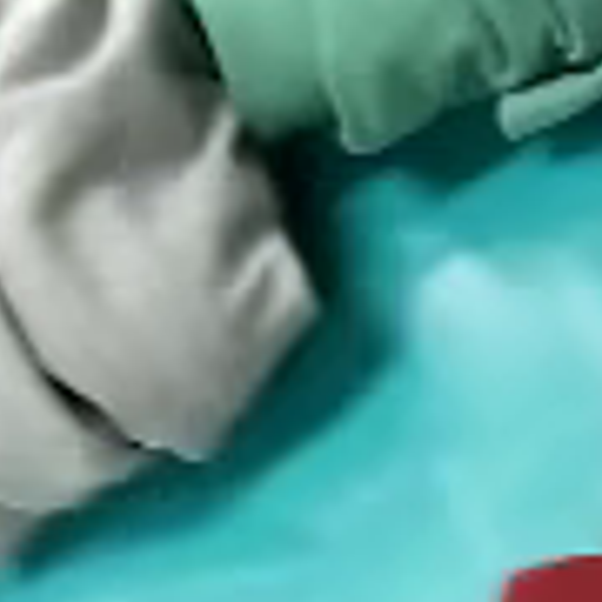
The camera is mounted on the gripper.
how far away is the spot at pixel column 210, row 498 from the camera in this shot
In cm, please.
43 centimetres
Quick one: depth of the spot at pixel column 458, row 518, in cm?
37 centimetres
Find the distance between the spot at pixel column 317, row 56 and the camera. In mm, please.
416 millimetres
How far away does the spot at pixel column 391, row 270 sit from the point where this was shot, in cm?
43 centimetres
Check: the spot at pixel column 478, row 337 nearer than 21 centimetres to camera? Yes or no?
no
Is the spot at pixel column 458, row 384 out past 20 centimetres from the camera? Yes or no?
yes
